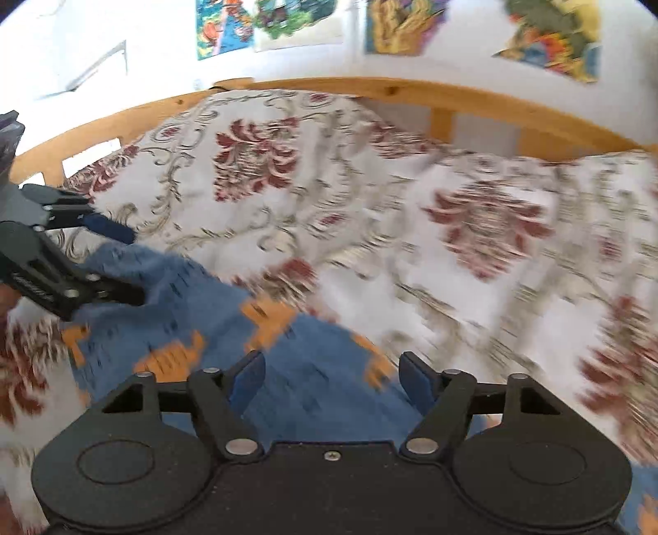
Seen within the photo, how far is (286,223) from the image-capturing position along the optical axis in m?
0.39

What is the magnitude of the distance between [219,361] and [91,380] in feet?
0.41

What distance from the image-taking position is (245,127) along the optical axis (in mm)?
451

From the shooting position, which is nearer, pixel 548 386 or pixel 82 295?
pixel 82 295

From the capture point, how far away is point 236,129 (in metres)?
0.45

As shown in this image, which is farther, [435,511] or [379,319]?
[379,319]

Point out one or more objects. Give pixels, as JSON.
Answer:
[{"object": "white wall", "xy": [103, 29]}]

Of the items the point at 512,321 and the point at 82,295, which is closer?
the point at 82,295

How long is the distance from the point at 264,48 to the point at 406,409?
86.9 cm

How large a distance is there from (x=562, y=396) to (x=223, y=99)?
68.3cm

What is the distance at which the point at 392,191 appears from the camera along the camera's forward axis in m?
0.42

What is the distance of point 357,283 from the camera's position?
32.4 centimetres

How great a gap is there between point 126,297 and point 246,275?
12.9cm

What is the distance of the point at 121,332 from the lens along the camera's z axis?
240 millimetres

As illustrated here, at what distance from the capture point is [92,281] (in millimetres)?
181

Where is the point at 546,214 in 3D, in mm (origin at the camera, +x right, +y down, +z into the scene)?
(275, -89, 321)

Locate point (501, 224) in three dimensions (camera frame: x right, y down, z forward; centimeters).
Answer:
(20.2, -7.2, 32.8)

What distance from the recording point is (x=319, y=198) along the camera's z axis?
0.43 metres
